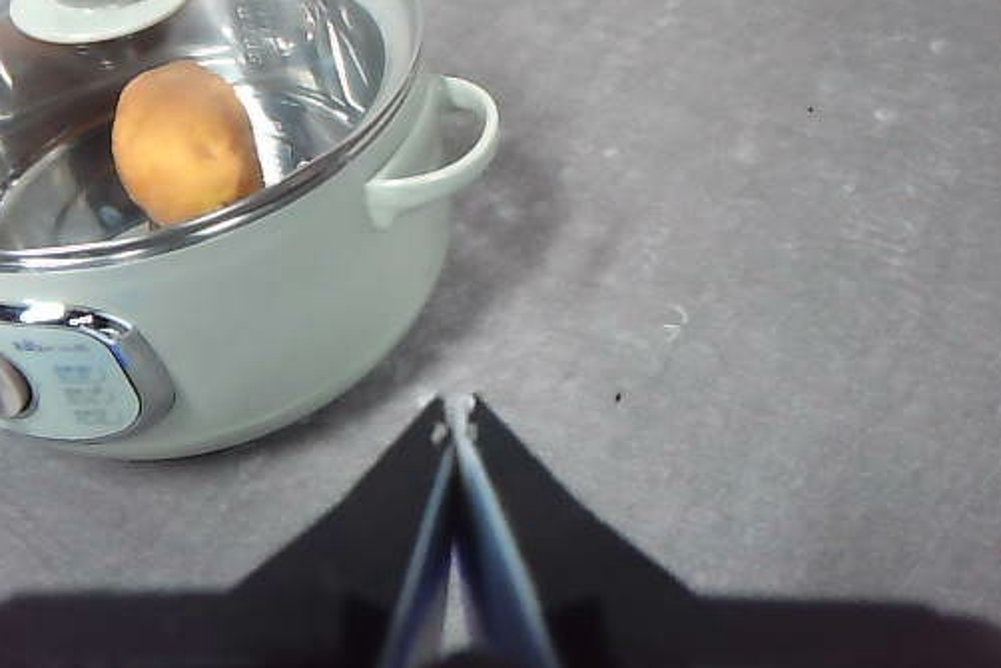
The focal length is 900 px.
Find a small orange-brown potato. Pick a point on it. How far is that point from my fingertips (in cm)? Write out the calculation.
Where the fingertips would meet: pixel (455, 419), depth ≈ 13.4 cm
Small orange-brown potato: pixel (186, 158), depth ≈ 38.2 cm
Ahead = object depth - fingertip depth = 38.2 - 13.4 = 24.8 cm
Right of the fingertips ≈ -11.5 cm
Down from the fingertips ≈ -6.3 cm
Total distance = √(ahead² + right² + down²) = √(24.8² + (-11.5)² + (-6.3)²) = 28.1 cm
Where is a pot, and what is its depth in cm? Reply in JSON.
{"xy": [84, 328], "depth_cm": 29.7}
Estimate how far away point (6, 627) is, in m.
0.05
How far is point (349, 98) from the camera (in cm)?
42.3
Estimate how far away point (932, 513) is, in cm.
35.3
